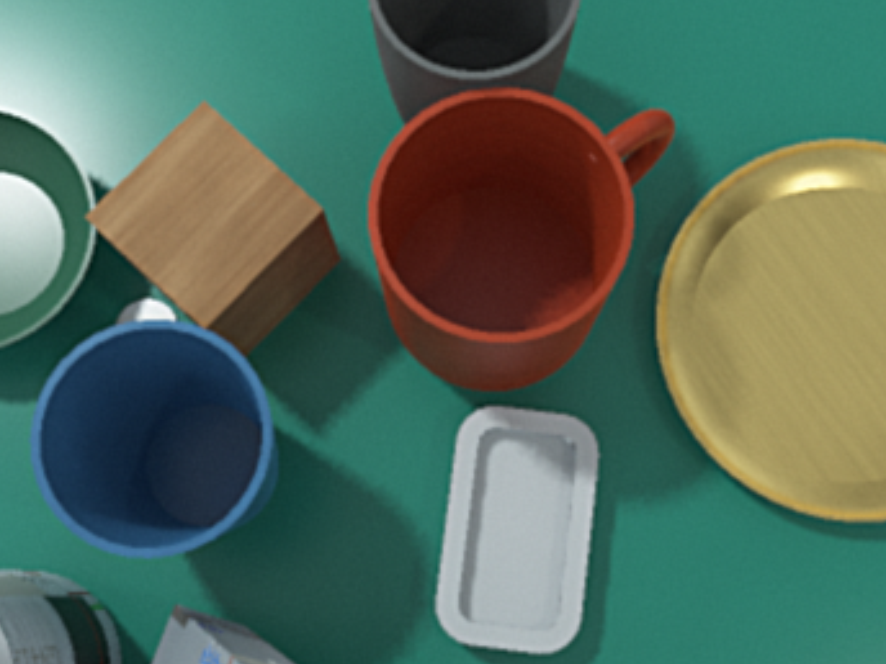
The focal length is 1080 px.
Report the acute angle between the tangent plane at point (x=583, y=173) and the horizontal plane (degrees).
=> 90
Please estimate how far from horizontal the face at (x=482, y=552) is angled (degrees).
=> 0
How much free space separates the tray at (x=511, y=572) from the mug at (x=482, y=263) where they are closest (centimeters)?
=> 0.9
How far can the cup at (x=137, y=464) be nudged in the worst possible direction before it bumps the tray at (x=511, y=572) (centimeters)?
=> 6.7
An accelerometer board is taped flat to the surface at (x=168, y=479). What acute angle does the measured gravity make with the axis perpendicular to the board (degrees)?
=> 0
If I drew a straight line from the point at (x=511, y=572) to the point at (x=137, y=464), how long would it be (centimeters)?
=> 15.1
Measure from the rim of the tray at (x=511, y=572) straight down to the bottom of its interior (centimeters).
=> 0.8
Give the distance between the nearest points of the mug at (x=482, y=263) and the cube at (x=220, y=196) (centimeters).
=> 2.0
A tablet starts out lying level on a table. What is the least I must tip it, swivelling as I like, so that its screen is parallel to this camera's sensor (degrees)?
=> 14
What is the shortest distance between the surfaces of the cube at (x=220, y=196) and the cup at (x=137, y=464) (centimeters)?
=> 0.7
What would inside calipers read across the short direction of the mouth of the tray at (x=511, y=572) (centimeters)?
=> 3.9
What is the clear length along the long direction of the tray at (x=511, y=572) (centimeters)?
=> 7.5
